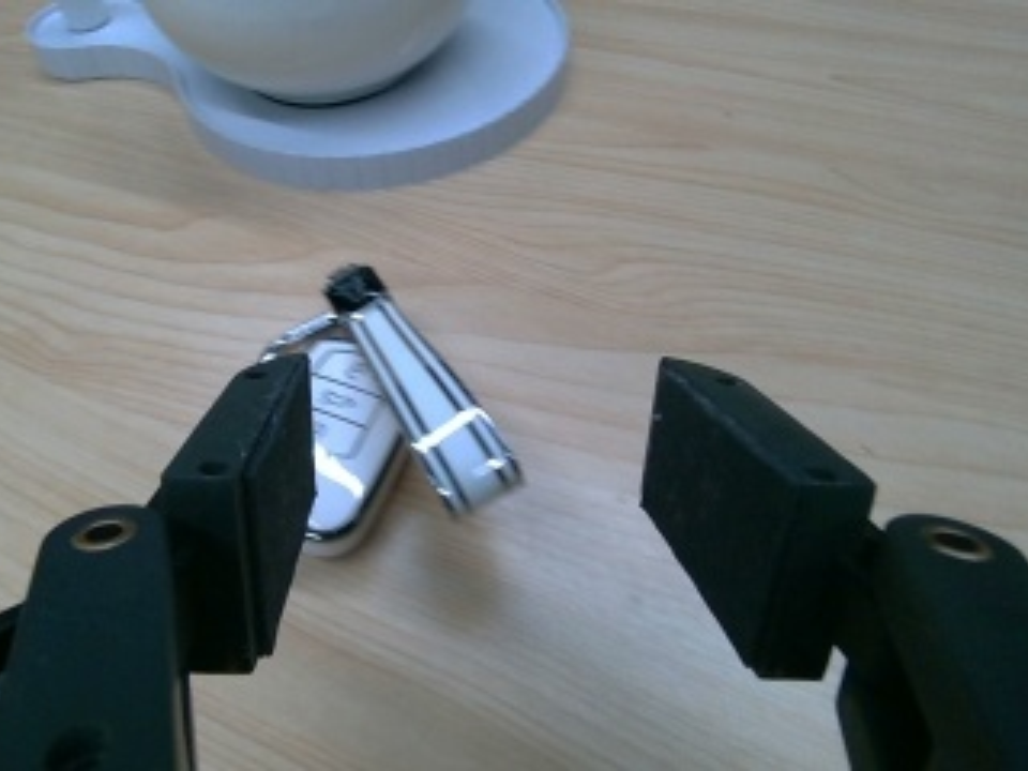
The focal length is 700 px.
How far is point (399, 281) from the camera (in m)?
0.23
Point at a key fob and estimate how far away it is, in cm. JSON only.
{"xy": [354, 441], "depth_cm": 17.7}
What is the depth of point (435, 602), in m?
0.17
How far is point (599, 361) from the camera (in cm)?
20.9
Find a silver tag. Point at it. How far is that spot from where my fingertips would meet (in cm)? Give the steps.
Where the fingertips would meet: pixel (478, 425), depth ≈ 11.2 cm
Silver tag: pixel (435, 412), depth ≈ 15.1 cm
Ahead = object depth − fingertip depth = 15.1 − 11.2 = 3.9 cm
Right of the fingertips ≈ -0.6 cm
Down from the fingertips ≈ -0.1 cm
Straight-line distance = √(ahead² + right² + down²) = √(3.9² + (-0.6)² + (-0.1)²) = 3.9 cm
